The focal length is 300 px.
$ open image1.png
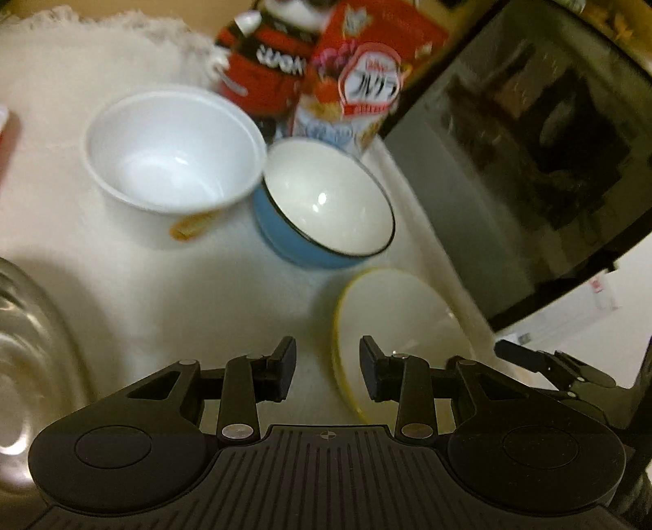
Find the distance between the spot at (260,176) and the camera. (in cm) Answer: 21 centimetres.
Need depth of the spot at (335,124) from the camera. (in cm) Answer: 33 centimetres.
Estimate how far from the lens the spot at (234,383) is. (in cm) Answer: 8 centimetres.
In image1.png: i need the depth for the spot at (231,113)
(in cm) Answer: 24 centimetres.
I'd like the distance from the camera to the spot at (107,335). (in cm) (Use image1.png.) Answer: 17 centimetres.
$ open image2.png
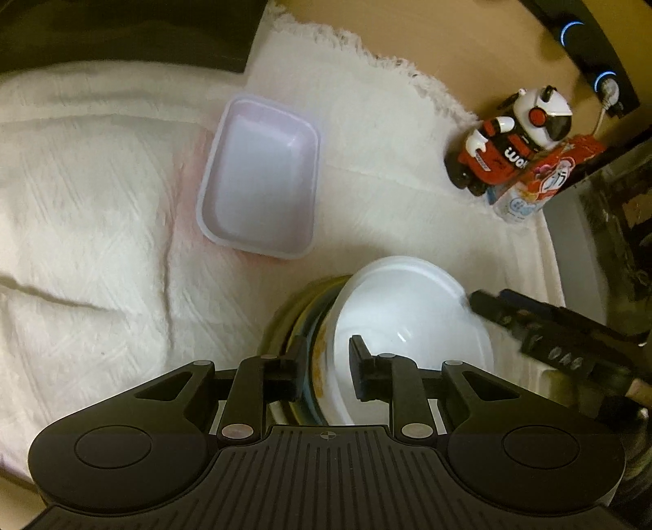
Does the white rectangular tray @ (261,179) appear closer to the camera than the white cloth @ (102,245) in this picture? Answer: No.
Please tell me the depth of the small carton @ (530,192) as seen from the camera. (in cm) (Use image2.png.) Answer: 42 centimetres.
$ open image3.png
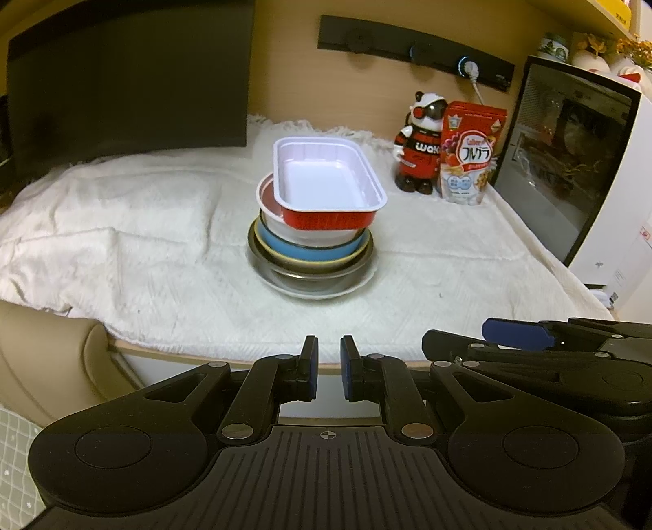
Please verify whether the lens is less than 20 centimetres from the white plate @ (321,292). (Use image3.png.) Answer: No.
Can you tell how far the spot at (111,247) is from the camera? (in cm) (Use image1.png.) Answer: 20 centimetres.
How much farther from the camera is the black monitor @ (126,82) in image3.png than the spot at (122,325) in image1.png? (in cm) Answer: 27 centimetres.
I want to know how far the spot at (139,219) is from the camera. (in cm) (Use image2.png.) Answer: 22 centimetres.
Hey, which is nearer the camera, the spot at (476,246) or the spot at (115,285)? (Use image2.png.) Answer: The spot at (115,285).
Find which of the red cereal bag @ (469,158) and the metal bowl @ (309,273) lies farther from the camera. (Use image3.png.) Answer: The red cereal bag.
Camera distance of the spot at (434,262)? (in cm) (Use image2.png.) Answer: 40 centimetres.
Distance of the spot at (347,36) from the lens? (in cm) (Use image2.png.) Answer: 31 centimetres.
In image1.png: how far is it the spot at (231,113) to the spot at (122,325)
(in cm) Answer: 20 centimetres.
